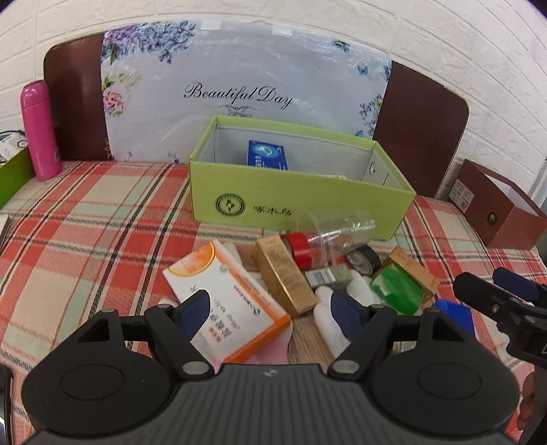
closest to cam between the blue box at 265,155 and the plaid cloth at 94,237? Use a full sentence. Depth-wise, of the blue box at 265,155 and the plaid cloth at 94,237, the nearer is the plaid cloth.
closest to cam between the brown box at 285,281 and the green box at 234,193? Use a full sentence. Depth-wise, of the brown box at 285,281 and the green box at 234,193, the nearer is the brown box.
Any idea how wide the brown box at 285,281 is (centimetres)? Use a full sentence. From the image, the width of the brown box at 285,281 is estimated at 3.3 cm.
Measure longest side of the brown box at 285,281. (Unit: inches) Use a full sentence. From one end to the other, the brown box at 285,281 is roughly 3.2 in.
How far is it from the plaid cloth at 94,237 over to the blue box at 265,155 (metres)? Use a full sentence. The distance from the plaid cloth at 94,237 to the blue box at 265,155 is 0.258 m.
